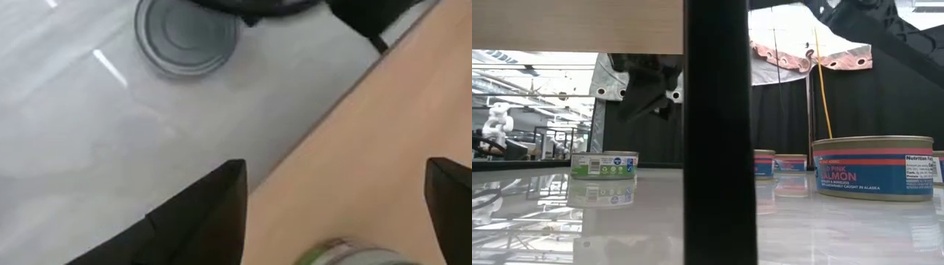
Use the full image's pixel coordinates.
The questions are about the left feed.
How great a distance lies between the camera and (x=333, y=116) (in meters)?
0.28

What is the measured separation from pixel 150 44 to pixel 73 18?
3.00 inches

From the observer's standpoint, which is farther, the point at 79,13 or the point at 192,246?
the point at 79,13

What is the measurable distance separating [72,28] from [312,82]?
0.22 m

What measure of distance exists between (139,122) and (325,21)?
201 millimetres

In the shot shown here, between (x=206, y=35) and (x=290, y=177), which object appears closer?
(x=290, y=177)

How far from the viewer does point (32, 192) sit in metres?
0.39

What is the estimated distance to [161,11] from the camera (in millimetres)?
369

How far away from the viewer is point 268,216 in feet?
0.88

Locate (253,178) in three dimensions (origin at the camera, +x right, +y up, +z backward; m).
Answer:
(0.017, -0.042, -0.421)

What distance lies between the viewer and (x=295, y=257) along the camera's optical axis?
0.889ft

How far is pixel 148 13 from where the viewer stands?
0.37 m

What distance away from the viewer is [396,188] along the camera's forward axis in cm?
28.5

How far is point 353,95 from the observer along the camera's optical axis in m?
0.28

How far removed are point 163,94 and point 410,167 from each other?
8.72 inches

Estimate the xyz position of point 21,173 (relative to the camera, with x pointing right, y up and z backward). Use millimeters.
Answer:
(-171, -32, -384)

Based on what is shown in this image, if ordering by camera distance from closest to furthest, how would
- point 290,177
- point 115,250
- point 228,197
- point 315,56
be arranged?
point 115,250 < point 228,197 < point 290,177 < point 315,56
